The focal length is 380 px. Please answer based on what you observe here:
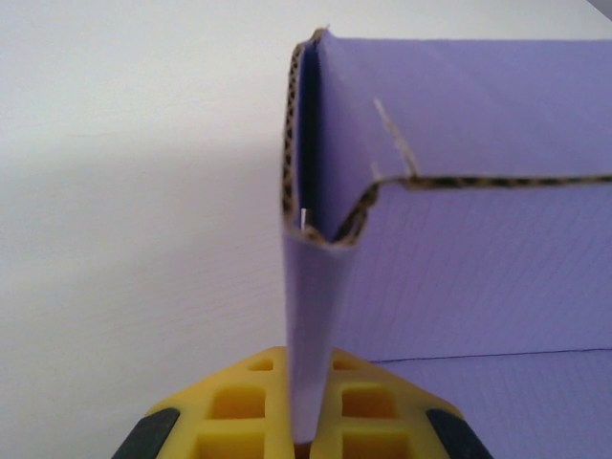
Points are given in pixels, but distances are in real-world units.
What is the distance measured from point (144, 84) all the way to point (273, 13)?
0.526ft

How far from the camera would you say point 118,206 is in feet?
0.739

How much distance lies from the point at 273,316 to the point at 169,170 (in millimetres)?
118

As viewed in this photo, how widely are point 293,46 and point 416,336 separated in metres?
0.314

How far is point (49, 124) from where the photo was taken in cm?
24.2

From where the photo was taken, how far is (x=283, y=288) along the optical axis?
22.4 cm

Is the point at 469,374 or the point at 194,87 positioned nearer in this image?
the point at 469,374

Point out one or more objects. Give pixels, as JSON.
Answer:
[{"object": "lavender card", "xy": [479, 190]}]

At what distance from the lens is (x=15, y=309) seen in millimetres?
184

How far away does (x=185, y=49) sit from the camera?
1.014 feet

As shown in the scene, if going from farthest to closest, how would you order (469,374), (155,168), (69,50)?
(69,50) > (155,168) > (469,374)

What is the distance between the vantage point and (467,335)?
0.352 ft

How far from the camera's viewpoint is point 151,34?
308 mm

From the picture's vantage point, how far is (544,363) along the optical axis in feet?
0.388

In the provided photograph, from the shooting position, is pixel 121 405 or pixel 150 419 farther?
pixel 121 405

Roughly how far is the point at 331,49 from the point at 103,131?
21.7cm

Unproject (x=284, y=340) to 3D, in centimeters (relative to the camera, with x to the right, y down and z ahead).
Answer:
(-1.0, 6.2, 20.9)

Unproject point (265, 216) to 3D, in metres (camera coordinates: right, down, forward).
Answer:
(-0.025, -0.008, 0.246)
